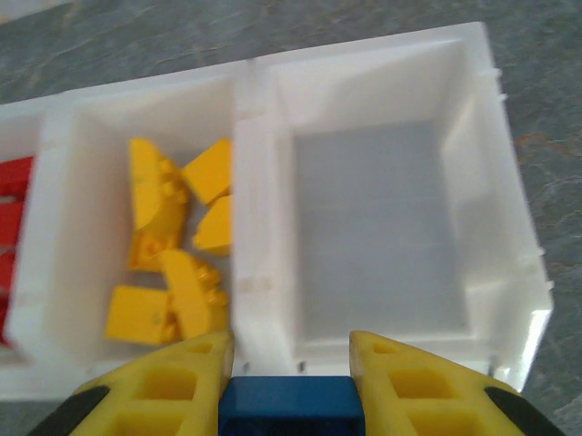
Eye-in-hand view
what is distance of the spot at pixel (x=188, y=320) to the camera
Answer in inches. A rough figure will do. Answer: Approximately 8in.
How far off is the spot at pixel (x=437, y=175) from whoever took this picture (inches)? A rough figure will do. Answer: Approximately 9in.
So how far is the spot at pixel (x=339, y=357) from the spot at pixel (x=560, y=335) (inches)? A rough figure will do. Answer: Approximately 8in.
nearer the camera? the blue brick near (x=291, y=403) or the spot at pixel (x=186, y=142) Answer: The blue brick near (x=291, y=403).
How far are the blue brick near (x=291, y=403) and the spot at pixel (x=186, y=142) from each other (inches)? A rough figure will do. Answer: Approximately 9in.
Checking: how far is the spot at pixel (x=178, y=28) from my camera right now (inches)? A rough figure will do. Answer: Approximately 13in.
